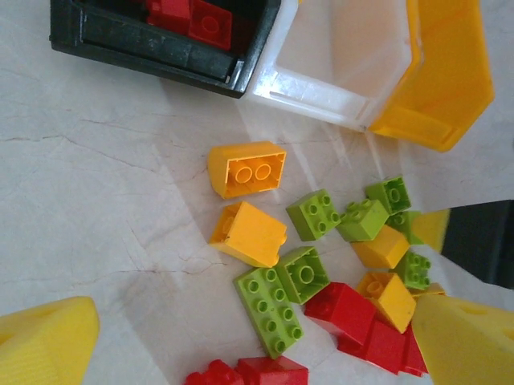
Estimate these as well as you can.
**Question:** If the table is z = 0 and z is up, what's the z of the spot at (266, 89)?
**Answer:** 3.8 cm

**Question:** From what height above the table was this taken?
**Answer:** 21.7 cm

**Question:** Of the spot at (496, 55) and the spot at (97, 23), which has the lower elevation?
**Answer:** The spot at (496, 55)

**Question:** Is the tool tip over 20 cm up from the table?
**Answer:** No

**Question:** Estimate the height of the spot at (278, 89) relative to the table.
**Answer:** 3.9 cm

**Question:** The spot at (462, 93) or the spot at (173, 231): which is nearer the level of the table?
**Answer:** The spot at (173, 231)

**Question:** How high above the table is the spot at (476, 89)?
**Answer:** 7.0 cm

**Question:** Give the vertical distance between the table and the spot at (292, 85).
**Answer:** 4.2 cm

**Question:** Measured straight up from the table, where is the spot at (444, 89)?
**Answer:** 4.1 cm

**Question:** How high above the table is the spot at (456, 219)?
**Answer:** 8.4 cm

